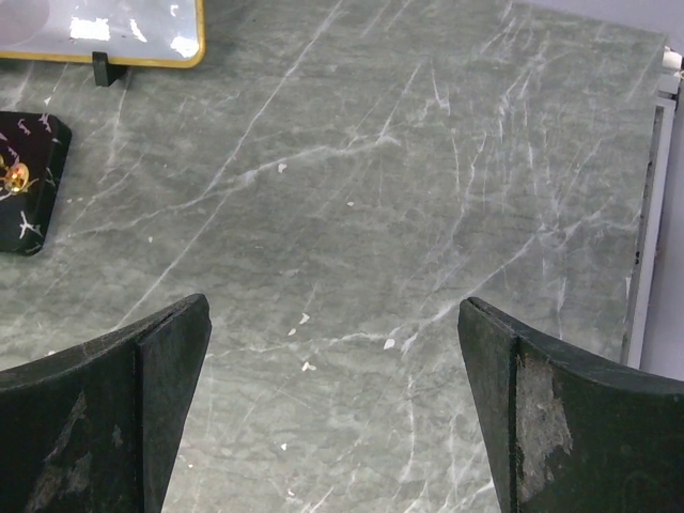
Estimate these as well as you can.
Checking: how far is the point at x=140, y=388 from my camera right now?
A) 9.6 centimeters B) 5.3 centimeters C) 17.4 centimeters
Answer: A)
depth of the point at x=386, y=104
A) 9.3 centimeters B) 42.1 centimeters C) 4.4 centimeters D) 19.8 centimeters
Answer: B)
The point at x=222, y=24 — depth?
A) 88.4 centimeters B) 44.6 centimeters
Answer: B)
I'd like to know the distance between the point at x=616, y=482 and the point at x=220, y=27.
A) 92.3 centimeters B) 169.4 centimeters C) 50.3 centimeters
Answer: C)
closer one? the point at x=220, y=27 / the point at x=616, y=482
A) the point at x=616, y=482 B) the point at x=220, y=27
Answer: A)
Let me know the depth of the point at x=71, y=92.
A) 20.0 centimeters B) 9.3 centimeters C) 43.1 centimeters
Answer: C)
